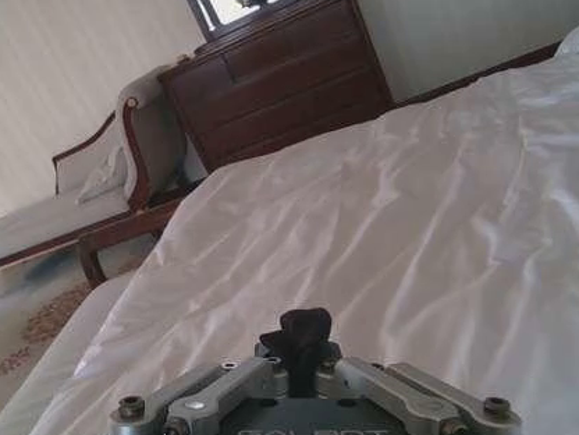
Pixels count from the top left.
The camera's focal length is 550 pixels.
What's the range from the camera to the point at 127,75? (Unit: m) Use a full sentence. From the lens, the point at 127,75 is about 3.49 m away.
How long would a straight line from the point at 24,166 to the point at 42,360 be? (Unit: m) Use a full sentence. The distance separating the point at 24,166 and the point at 42,360 is roughly 2.85 m.
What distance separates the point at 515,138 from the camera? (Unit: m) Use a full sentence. Relative to the camera, the point at 515,138 sits at a depth of 1.05 m.
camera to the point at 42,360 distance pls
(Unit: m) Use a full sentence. Along the camera's viewing axis, the point at 42,360 is 1.42 m out.
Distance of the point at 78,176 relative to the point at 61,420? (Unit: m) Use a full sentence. The segment joining the point at 61,420 and the point at 78,176 has a length of 3.19 m.
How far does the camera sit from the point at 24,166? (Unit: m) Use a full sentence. Relative to the camera, the point at 24,166 sits at a depth of 3.86 m.
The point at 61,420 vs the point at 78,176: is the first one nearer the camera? yes
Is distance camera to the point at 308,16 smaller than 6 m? yes
